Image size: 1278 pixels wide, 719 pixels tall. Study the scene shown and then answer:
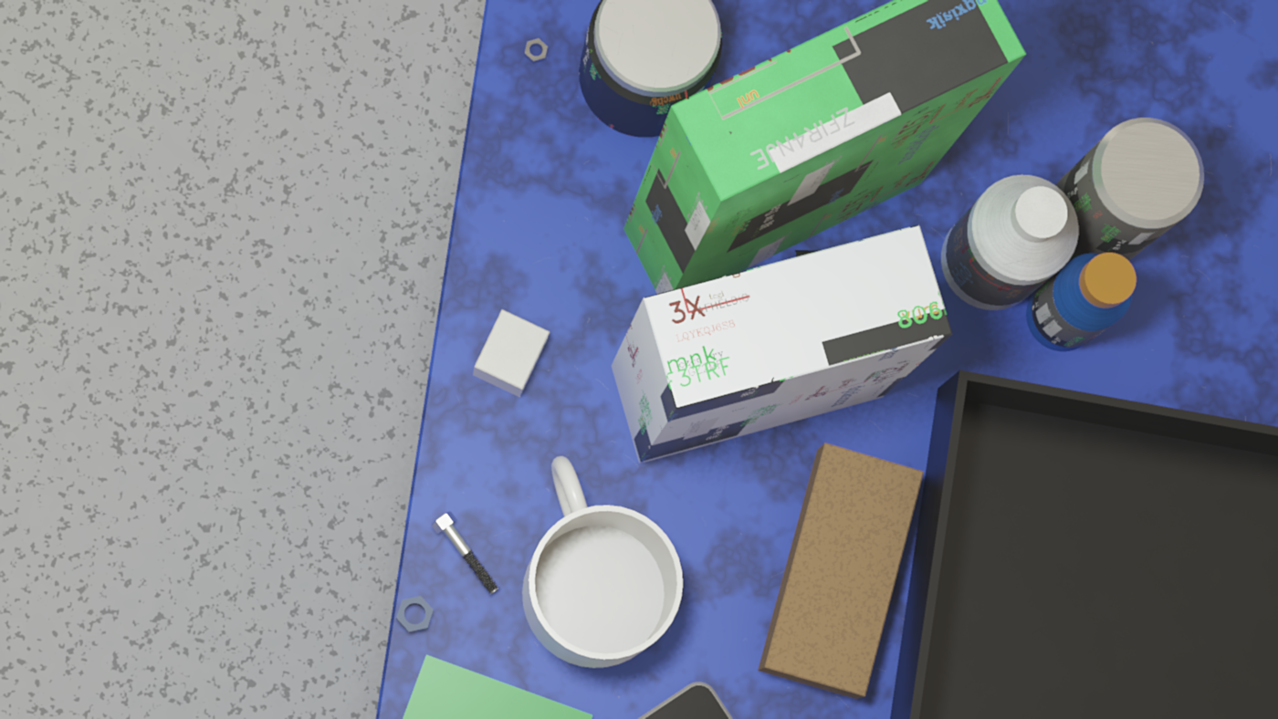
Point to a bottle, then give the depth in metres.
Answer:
(1010, 242), 1.573 metres

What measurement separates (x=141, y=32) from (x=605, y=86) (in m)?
0.808

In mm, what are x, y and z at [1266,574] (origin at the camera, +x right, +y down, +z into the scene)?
(382, 131, 1661)

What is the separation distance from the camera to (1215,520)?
5.459 ft

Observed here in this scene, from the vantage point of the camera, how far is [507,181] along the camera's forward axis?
1.664m

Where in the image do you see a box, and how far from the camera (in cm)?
(841, 571), 160.8 cm

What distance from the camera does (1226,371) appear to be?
1.684 metres

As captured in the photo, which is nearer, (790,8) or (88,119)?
(790,8)

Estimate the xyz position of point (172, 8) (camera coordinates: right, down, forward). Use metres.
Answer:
(-0.393, -0.296, 2.301)

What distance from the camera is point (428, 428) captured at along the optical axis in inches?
64.28

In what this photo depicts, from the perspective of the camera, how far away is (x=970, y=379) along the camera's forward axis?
1.601 metres

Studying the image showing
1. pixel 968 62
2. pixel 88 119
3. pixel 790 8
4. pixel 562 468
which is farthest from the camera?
pixel 88 119

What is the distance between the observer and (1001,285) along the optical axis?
1.609 meters

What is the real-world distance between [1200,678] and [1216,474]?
125 millimetres

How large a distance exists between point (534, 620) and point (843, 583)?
18.5 centimetres

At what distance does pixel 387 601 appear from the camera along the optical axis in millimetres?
2231

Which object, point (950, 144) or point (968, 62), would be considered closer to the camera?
point (968, 62)

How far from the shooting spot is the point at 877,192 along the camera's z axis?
5.352 feet

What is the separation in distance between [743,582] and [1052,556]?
0.621ft
